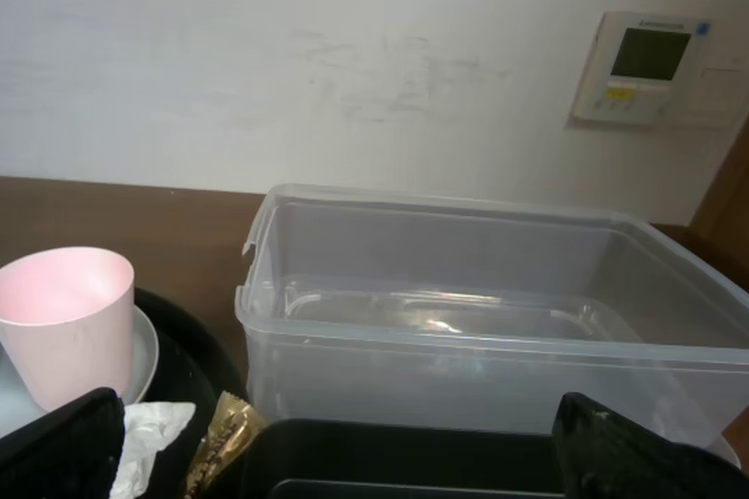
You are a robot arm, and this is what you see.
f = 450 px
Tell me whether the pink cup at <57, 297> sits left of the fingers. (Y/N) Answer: Y
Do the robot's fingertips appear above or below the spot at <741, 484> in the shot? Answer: In the shot, the robot's fingertips are above the spot at <741, 484>.
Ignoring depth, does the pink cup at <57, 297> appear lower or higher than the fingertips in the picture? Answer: The pink cup at <57, 297> is higher in the picture.
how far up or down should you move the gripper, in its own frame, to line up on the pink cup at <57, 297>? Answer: Shift 81 millimetres down.
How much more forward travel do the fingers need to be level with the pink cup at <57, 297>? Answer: I'd say 183 millimetres.
